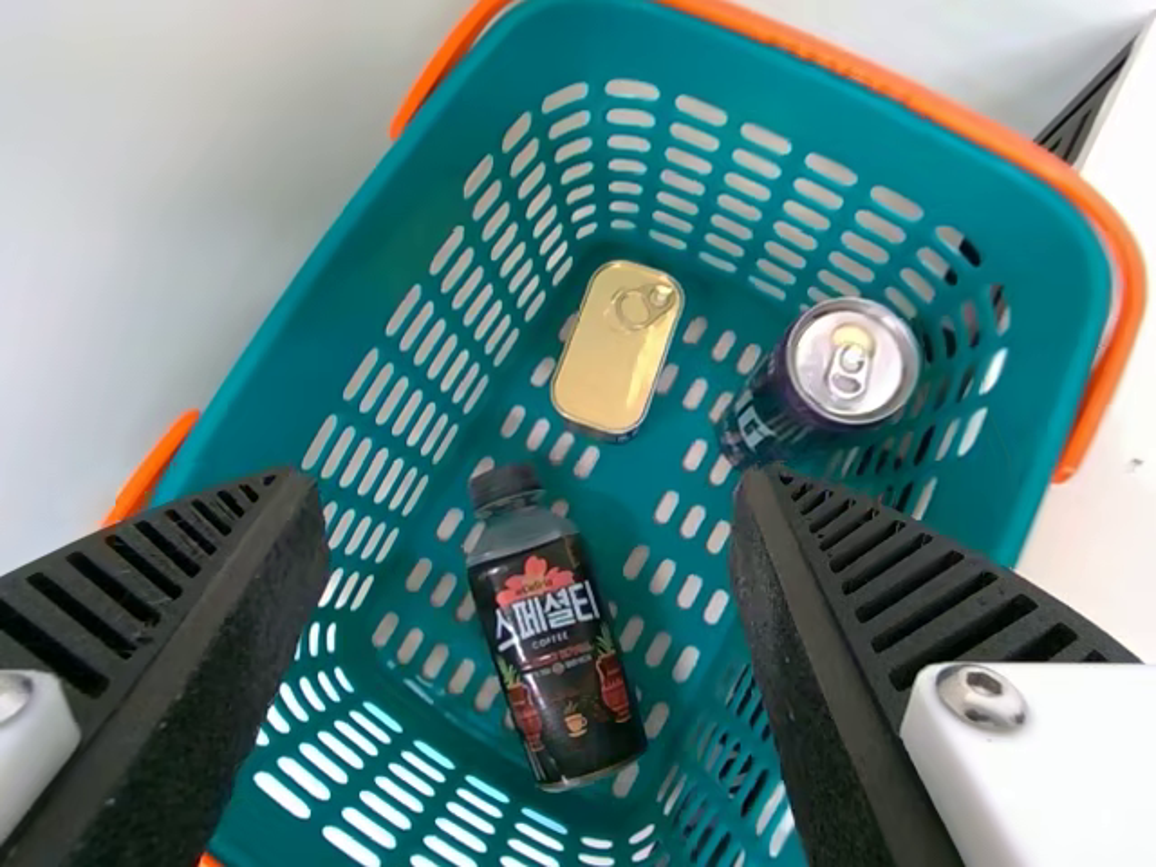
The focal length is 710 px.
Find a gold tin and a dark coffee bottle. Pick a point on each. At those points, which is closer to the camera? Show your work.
Gold tin: at (615, 349), depth ≈ 40.5 cm
Dark coffee bottle: at (551, 633), depth ≈ 35.0 cm
Comparison: 35.0 < 40.5
Closer to the camera: dark coffee bottle
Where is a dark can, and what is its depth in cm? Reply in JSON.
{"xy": [840, 371], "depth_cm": 29.2}
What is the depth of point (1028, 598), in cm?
8.1
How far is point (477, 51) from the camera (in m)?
0.28
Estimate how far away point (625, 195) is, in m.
0.42
